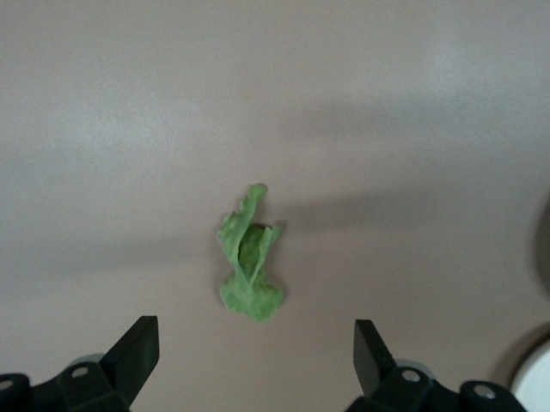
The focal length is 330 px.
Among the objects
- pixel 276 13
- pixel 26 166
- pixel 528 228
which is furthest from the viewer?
pixel 528 228

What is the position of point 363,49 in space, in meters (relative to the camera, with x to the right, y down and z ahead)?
(0.078, -0.145, 0.299)

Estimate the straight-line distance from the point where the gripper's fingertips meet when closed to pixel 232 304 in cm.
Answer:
17.9

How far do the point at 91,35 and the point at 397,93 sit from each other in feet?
0.911

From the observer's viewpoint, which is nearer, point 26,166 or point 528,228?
point 26,166

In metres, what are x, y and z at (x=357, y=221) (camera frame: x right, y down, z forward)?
(0.082, 0.012, 0.339)

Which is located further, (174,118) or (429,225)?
(429,225)

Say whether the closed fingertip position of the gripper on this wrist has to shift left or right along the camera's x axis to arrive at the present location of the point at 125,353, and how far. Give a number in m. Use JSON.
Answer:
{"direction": "left", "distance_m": 0.045}

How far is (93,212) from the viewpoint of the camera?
12.75 inches

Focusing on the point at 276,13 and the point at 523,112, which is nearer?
the point at 276,13

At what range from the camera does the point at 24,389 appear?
101mm

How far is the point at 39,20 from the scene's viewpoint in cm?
28.1

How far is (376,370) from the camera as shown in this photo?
115mm

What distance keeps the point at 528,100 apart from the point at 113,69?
1.270ft

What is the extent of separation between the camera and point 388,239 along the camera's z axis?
0.345 meters

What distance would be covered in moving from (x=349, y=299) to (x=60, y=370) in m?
0.327

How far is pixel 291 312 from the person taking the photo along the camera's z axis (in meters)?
0.361

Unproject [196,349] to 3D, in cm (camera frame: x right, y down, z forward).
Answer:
(-9.0, 15.5, 36.6)

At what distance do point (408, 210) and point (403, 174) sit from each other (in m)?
0.038

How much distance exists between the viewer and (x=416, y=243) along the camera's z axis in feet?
1.140

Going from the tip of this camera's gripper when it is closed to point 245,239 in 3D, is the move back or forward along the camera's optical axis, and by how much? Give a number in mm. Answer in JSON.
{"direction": "forward", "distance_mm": 158}

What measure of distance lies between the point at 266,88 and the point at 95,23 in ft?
0.512

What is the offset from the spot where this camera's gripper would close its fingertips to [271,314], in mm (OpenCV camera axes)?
(4, 51, 196)

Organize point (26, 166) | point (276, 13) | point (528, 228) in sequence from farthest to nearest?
point (528, 228) > point (26, 166) > point (276, 13)

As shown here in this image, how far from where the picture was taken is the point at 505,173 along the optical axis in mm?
334

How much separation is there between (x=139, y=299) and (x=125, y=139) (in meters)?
0.165

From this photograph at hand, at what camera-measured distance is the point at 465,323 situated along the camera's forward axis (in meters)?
0.373
